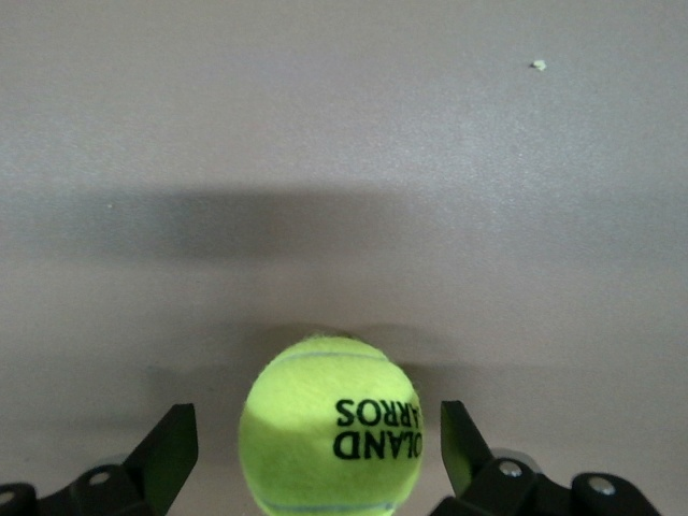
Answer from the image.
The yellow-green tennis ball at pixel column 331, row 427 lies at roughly 5 inches from the camera.
